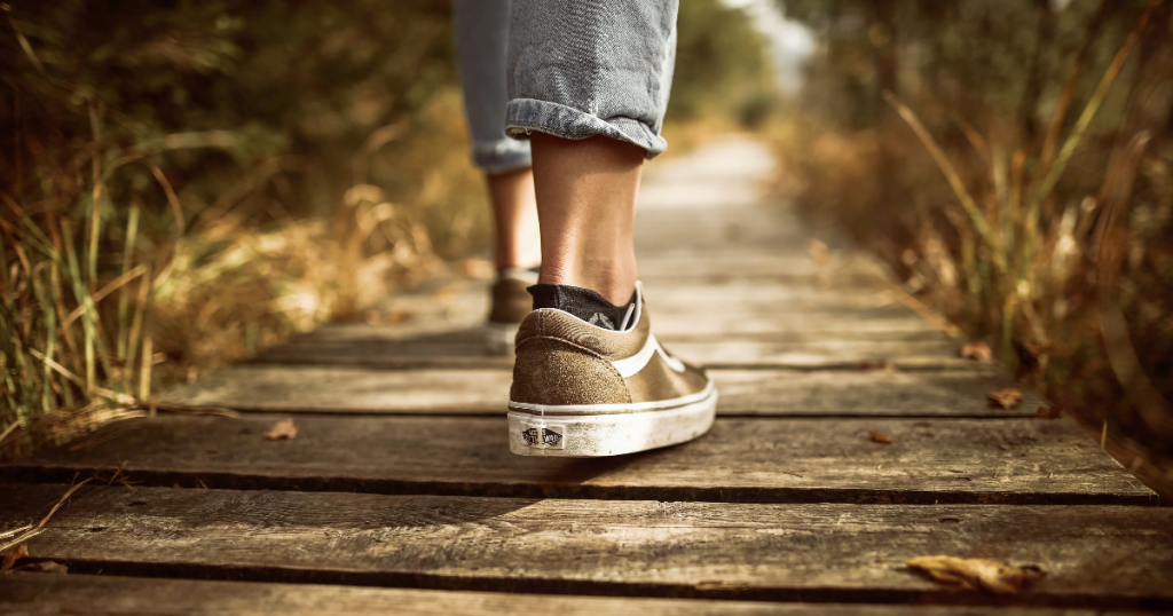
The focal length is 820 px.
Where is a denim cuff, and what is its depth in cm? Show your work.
Position in the image: (579, 125)
Edges: (506, 112), (667, 142)
Apparent span = sqrt((667 - 506)^2 + (142 - 112)^2) = 164 px
Real span ≈ 9.2 cm
Depth = focal length * real span / apparent span = 820 * 9.2 / 164 = 46.0 cm
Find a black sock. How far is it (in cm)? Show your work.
Position in the image: (582, 303)
Edges: (527, 290), (632, 314)
Apparent span = sqrt((632 - 527)^2 + (314 - 290)^2) = 108 px
Real span ≈ 6.5 cm
Depth = focal length * real span / apparent span = 820 * 6.5 / 108 = 49.4 cm
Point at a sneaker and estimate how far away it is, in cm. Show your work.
Position in the image: (600, 388)
Edges: (514, 379), (716, 397)
Apparent span = sqrt((716 - 514)^2 + (397 - 379)^2) = 203 px
Real span ≈ 11.7 cm
Depth = focal length * real span / apparent span = 820 * 11.7 / 203 = 47.3 cm
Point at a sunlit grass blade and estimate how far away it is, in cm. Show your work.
Position in the image: (949, 175)
Edges: (886, 91), (1004, 269)
Apparent span = sqrt((1004 - 886)^2 + (269 - 91)^2) = 214 px
Real span ≈ 19.9 cm
Depth = focal length * real span / apparent span = 820 * 19.9 / 214 = 76.3 cm
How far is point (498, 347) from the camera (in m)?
0.753
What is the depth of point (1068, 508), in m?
0.437
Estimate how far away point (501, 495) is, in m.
0.476
